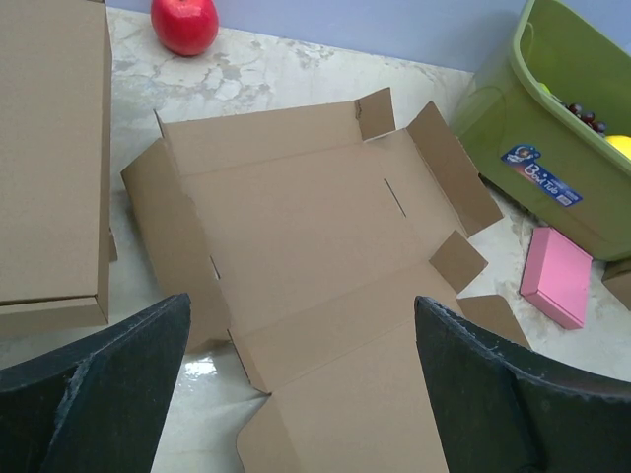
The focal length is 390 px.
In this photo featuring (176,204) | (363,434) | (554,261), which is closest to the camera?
(176,204)

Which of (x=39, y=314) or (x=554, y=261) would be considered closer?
(x=39, y=314)

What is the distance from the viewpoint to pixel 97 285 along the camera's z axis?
225mm

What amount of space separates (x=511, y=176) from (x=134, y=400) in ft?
1.83

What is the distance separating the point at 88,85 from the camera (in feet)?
0.91

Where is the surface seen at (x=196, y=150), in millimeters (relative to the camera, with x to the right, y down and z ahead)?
(-141, -100, 430)

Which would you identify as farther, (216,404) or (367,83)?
(367,83)

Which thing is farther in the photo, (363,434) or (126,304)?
(363,434)

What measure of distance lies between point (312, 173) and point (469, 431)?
40.7cm

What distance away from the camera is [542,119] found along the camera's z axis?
0.46m

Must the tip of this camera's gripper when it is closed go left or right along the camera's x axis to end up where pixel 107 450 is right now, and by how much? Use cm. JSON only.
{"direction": "left", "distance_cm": 4.3}

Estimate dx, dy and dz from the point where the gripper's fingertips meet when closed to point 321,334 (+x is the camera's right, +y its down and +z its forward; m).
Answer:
(0.008, 0.073, 0.247)

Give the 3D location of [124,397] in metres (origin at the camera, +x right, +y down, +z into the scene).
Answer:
(-0.051, 0.041, 0.098)

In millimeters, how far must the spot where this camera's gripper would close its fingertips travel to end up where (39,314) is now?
168

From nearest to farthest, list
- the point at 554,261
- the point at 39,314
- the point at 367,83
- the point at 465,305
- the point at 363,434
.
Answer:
the point at 39,314 < the point at 363,434 < the point at 465,305 < the point at 554,261 < the point at 367,83

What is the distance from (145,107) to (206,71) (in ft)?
0.33

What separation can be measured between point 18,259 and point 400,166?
17.60 inches

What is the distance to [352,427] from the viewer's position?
1.205 ft

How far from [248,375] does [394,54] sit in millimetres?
558

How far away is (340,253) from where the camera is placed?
444 mm

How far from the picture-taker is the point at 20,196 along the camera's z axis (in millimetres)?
229

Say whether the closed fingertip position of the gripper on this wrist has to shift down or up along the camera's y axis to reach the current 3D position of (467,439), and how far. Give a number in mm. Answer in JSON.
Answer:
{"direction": "down", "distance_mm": 26}

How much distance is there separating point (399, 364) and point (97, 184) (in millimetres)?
331

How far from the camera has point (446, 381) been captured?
11.1 cm

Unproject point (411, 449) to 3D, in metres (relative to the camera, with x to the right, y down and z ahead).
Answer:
(0.089, 0.209, 0.379)

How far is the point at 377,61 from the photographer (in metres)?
0.62

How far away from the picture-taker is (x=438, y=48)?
2.137 ft
